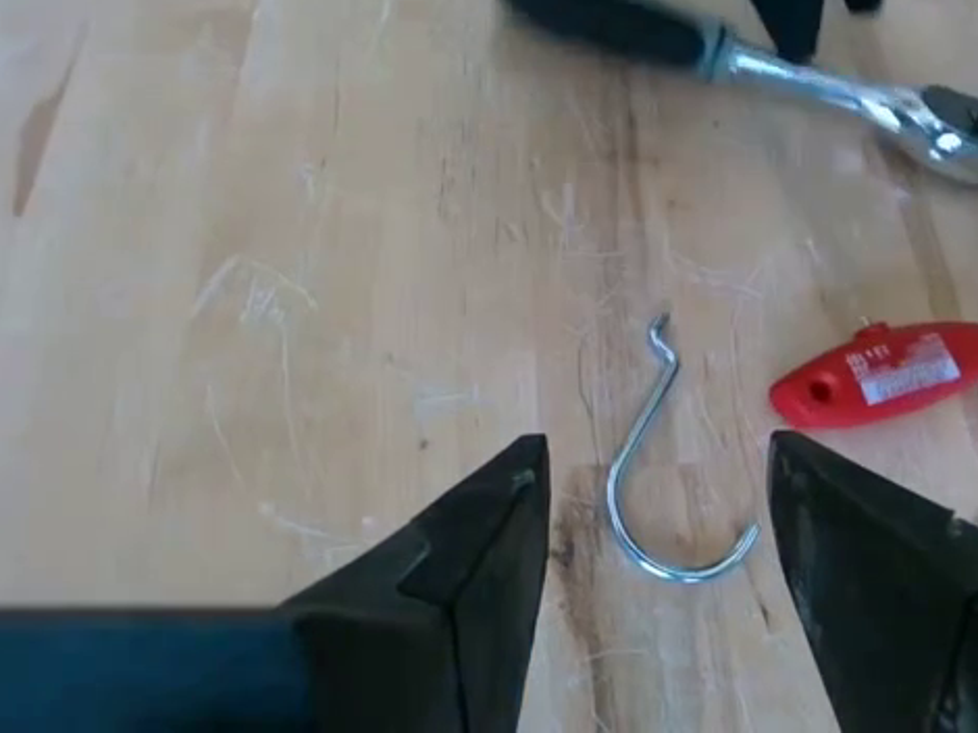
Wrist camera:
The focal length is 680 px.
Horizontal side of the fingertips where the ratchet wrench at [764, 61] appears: right
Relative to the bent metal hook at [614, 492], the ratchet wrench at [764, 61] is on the right in the image.
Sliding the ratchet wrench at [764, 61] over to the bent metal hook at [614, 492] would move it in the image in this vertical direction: down.
